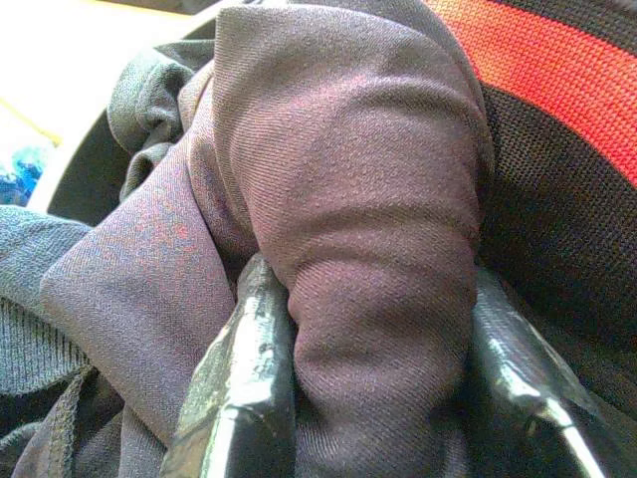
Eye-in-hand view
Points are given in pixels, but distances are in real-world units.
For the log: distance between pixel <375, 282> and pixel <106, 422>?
Somewhere around 0.083 m.
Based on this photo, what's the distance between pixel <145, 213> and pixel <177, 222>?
It comes to 0.009 m.
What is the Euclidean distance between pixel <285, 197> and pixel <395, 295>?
Around 0.024 m, point to point.
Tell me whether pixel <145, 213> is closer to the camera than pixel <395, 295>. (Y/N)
N
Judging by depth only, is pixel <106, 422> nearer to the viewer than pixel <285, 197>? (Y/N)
N
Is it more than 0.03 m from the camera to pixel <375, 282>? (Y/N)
Y
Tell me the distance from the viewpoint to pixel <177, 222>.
The camera is 0.099 m from pixel <177, 222>.
